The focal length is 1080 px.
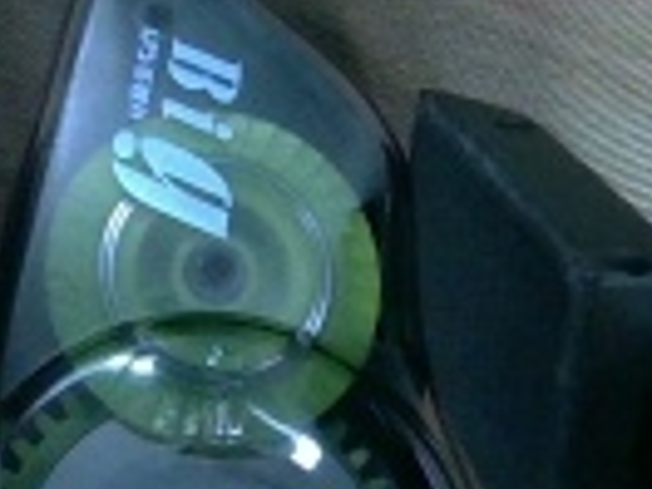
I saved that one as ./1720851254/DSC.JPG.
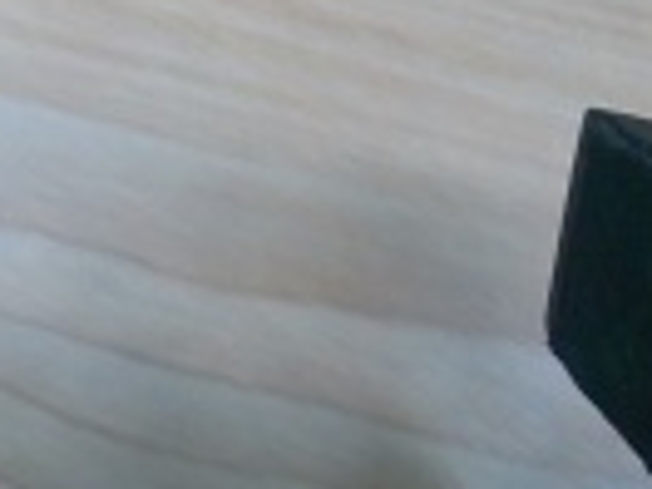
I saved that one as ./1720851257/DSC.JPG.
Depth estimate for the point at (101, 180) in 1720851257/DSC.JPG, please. roughly 13.9 centimeters
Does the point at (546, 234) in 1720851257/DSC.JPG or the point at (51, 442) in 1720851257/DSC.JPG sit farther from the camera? the point at (546, 234) in 1720851257/DSC.JPG
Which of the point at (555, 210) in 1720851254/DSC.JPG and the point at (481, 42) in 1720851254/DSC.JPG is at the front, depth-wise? the point at (555, 210) in 1720851254/DSC.JPG
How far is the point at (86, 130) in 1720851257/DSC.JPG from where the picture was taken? roughly 14.2 centimeters
